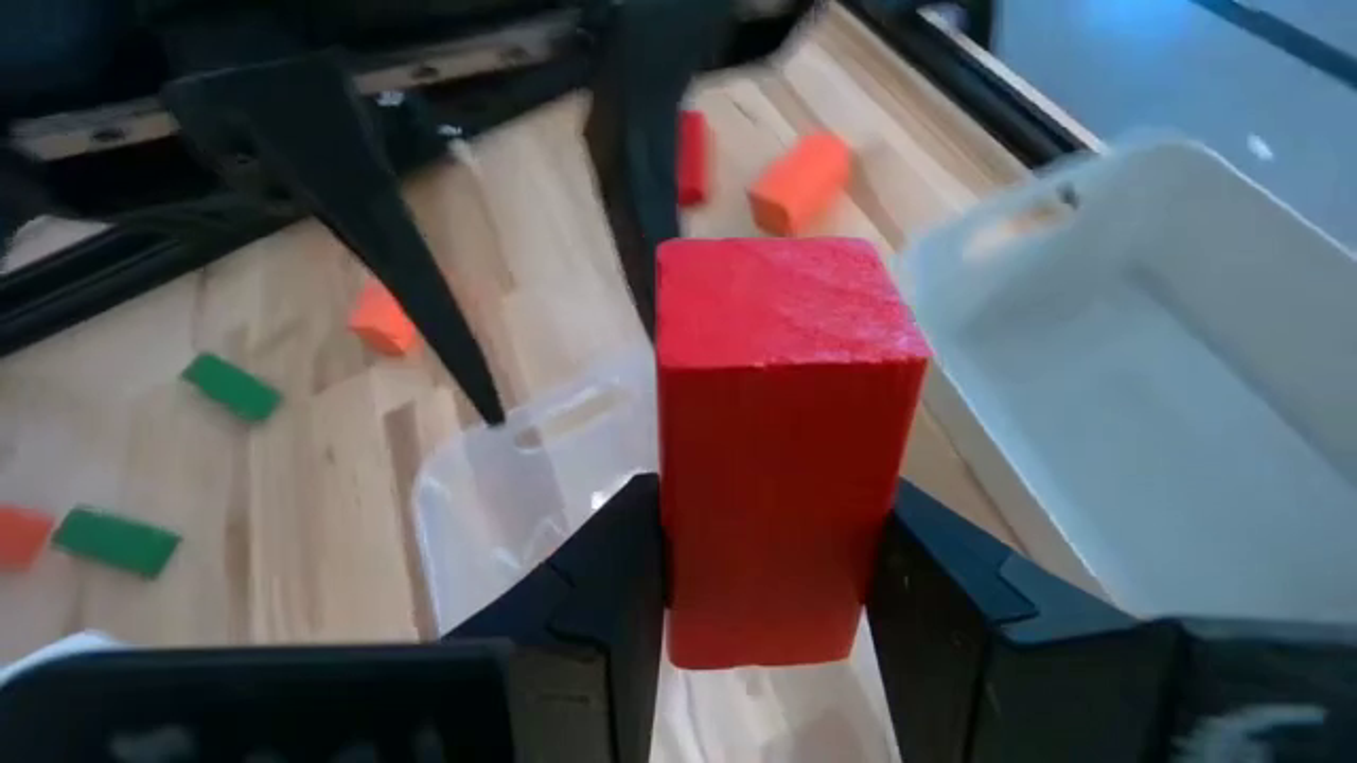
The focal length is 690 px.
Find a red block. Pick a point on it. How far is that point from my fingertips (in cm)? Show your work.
Where the fingertips would meet: pixel (757, 501), depth ≈ 10.9 cm
Red block: pixel (774, 433), depth ≈ 7.8 cm
Forward = object depth − fingertip depth = 7.8 − 10.9 = -3.1 cm
Right of the fingertips ≈ -0.1 cm
Down from the fingertips ≈ -1.3 cm
Total distance = √(forward² + right² + down²) = √((-3.1)² + (-0.1)² + (-1.3)²) = 3.4 cm
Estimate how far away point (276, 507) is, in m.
0.390
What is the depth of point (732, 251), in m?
0.090
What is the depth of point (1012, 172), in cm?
40.1
